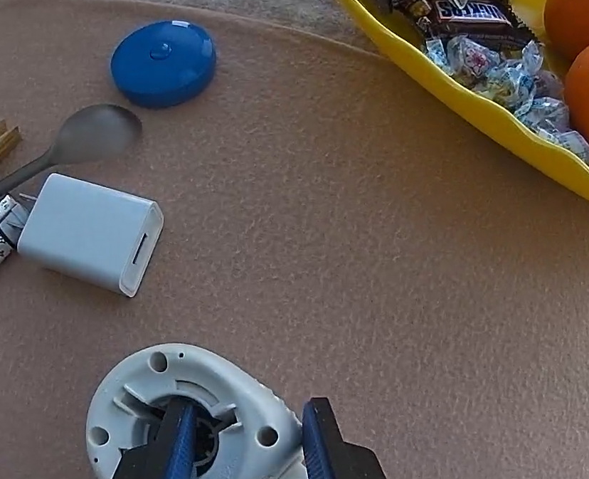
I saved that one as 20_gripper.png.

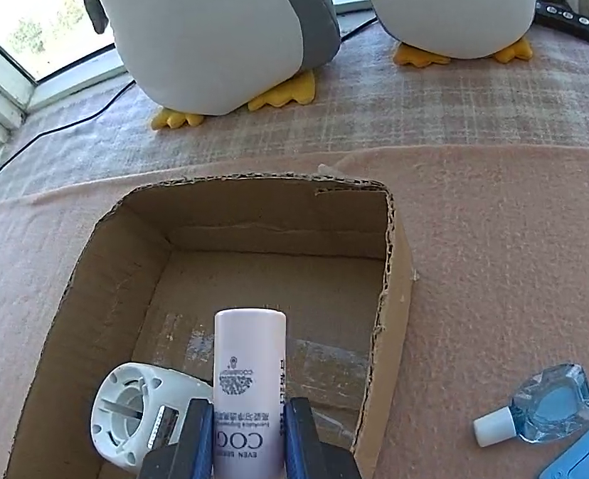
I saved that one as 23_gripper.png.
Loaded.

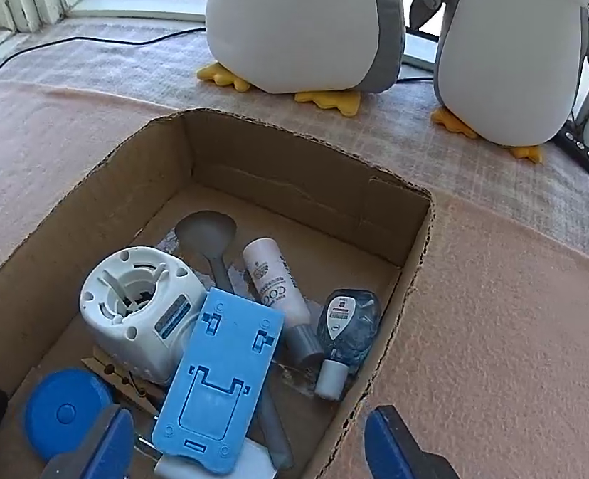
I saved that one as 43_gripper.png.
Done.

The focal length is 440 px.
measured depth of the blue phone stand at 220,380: 17 centimeters
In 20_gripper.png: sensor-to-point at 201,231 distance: 17 centimeters
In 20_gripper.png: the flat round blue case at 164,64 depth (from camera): 18 centimeters
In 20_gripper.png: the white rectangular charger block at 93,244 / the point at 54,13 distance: 18 centimeters
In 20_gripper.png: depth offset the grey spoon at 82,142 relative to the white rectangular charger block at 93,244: 3 centimeters
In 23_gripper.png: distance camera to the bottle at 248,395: 11 centimeters
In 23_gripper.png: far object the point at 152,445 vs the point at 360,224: The point at 360,224
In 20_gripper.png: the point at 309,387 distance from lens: 15 centimeters
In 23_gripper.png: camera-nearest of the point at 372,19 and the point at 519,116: The point at 519,116
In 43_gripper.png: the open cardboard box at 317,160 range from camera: 24 centimeters
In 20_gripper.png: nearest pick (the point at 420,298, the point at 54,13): The point at 420,298
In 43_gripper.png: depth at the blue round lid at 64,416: 18 centimeters
